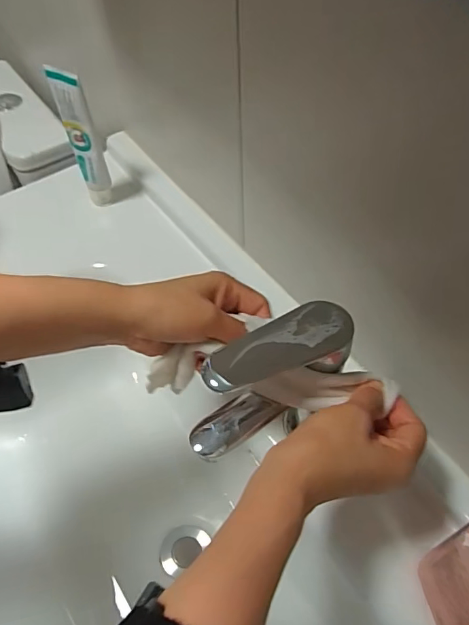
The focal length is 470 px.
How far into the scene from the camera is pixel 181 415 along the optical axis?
58.6 cm

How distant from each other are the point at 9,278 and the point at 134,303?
8.1 centimetres

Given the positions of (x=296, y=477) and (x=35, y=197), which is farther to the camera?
(x=35, y=197)

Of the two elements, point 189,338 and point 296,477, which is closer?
point 296,477

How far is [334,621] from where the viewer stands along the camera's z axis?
16.54 inches

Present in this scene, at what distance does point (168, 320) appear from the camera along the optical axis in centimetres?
32.3

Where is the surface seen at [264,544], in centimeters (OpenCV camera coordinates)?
(1.6, 12.4, 22.8)

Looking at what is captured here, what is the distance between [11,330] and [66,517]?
315 millimetres

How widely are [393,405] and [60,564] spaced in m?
0.40

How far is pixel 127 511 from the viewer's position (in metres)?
0.53

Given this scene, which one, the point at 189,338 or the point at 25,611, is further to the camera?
the point at 25,611

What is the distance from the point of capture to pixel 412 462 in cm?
27.6

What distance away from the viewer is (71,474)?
54.7 centimetres

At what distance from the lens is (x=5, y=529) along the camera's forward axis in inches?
19.14

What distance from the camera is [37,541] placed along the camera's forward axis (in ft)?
1.59

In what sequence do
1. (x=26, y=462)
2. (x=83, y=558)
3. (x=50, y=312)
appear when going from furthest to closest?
(x=26, y=462)
(x=83, y=558)
(x=50, y=312)

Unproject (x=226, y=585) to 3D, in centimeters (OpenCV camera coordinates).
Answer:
(-0.5, 14.0, 21.6)

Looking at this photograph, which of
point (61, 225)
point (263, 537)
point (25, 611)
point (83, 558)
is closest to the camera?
point (263, 537)

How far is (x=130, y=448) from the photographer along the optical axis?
570 mm

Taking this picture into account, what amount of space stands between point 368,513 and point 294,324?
23.8cm

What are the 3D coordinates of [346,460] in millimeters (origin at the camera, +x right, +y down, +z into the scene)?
(66, 89, 260)

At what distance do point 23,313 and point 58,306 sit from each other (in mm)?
22

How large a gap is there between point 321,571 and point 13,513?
0.35m
